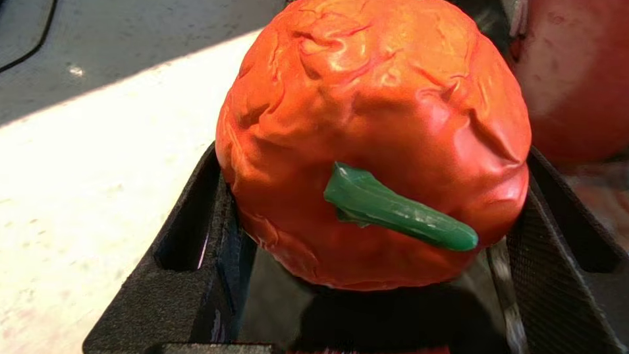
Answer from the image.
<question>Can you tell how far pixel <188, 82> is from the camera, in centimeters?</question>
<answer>27.5 cm</answer>
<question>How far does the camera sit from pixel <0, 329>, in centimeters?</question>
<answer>22.9 cm</answer>
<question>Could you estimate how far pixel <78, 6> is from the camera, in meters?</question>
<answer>0.314 m</answer>
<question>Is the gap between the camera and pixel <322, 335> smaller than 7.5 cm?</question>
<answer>no</answer>
